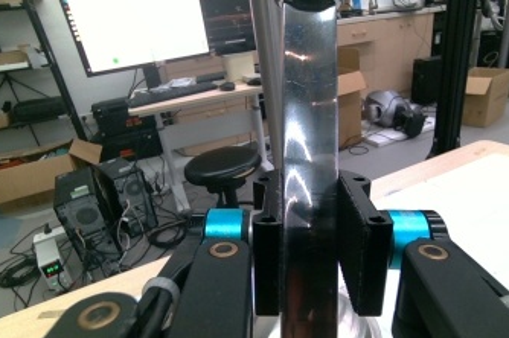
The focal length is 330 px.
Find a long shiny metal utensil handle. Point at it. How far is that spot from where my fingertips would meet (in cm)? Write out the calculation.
Where the fingertips would meet: at (307, 201), depth: about 11.2 cm
Long shiny metal utensil handle: at (308, 153), depth: about 9.6 cm
Ahead = object depth - fingertip depth = 9.6 - 11.2 = -1.6 cm
Right of the fingertips: about -0.1 cm
Down from the fingertips: about -1.5 cm
Total distance = sqrt(ahead^2 + right^2 + down^2) = sqrt((-1.6)^2 + (-0.1)^2 + (-1.5)^2) = 2.2 cm
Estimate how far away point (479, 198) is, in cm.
53.5
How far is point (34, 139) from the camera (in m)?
2.680
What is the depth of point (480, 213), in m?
0.499
